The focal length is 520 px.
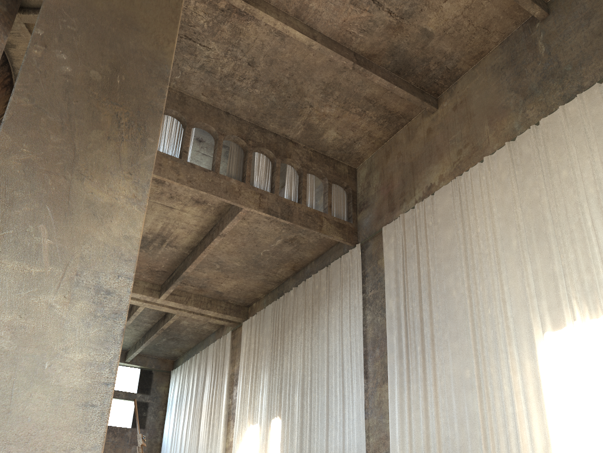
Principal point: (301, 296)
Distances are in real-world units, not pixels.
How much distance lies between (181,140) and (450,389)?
901cm

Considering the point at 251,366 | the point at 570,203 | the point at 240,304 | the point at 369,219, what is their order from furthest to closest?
the point at 240,304 > the point at 251,366 > the point at 369,219 > the point at 570,203

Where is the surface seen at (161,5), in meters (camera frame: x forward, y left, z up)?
(4.89, 1.32, 2.75)

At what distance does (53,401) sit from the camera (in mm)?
3272

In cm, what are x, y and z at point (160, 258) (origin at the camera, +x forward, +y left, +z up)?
(1731, 472, 129)

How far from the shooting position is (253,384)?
60.4 ft

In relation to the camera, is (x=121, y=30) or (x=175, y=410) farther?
(x=175, y=410)

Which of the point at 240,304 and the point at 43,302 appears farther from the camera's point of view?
the point at 240,304

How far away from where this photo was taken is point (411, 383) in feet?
37.6

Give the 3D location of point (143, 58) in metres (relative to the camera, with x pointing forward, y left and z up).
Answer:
(4.56, 1.39, 2.09)

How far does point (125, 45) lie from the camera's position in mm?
4507

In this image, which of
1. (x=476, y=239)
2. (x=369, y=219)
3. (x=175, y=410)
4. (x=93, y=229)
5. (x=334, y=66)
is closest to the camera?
(x=93, y=229)

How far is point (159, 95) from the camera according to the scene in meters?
4.52

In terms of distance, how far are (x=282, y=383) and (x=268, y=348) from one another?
1.82 meters

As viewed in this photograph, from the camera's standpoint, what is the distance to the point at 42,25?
4.14 metres

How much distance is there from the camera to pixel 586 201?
891cm

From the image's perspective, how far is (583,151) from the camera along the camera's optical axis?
9139 mm

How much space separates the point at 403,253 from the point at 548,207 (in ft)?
12.9

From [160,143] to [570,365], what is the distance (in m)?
10.4

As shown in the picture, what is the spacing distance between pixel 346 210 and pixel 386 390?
5.97m

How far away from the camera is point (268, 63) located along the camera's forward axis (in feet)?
41.4

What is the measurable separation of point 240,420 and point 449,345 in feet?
33.4

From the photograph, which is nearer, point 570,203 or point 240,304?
point 570,203
